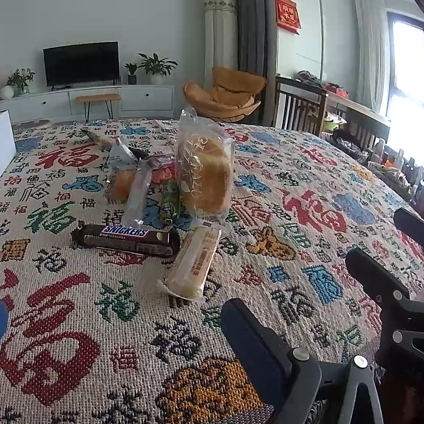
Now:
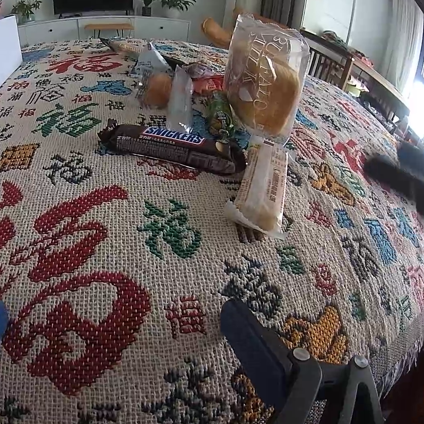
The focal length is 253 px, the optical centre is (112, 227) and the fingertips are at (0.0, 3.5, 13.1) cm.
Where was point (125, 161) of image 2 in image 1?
[90, 253]
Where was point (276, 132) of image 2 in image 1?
[216, 211]
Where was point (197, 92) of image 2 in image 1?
[156, 182]
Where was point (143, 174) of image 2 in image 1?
[102, 263]
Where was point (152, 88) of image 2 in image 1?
[117, 185]
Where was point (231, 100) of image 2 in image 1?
[179, 188]
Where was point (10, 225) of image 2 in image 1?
[11, 301]
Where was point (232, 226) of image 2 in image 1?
[165, 297]
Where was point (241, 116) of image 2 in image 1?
[186, 202]
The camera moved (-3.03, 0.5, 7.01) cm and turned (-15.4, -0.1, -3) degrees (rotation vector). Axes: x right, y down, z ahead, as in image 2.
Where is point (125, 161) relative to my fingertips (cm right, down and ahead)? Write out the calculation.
Match in image 1: (90, 253)
Lens distortion: small
With the camera's turn undone = (90, 253) rotated by (15.4, 0.1, 3) degrees = (91, 183)
Parallax in x = 91 - 125 = -34 px
Pixels from centre = 91 - 112 = -21 px
Depth = (focal length * move right - pixels from centre * move ahead) / parallax = (253 * (-3.03) - (-21) * 7.01) / (-34) = (-766.59 - (-147.21)) / (-34) = -619.38 / (-34) = 18.2 cm
Right of the camera ~ 1.0 cm
Down from the camera ~ -4.9 cm
Offset = (right, down, depth) - fingertips = (1.0, -4.9, 18.2) - (0.0, 3.5, 13.1) = (1.0, -8.4, 5.1) cm
Would closing now pinch that exact spot? no
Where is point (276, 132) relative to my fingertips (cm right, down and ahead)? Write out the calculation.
Match in image 1: (216, 211)
Lens distortion: too large to triangulate
Estimated depth ~ 17.8 cm
Right of the camera ~ 14.6 cm
Down from the camera ~ -8.5 cm
Offset = (right, down, depth) - fingertips = (14.6, -8.5, 17.8) - (0.0, 3.5, 13.1) = (14.6, -12.0, 4.7) cm
Would closing now pinch that exact spot? no
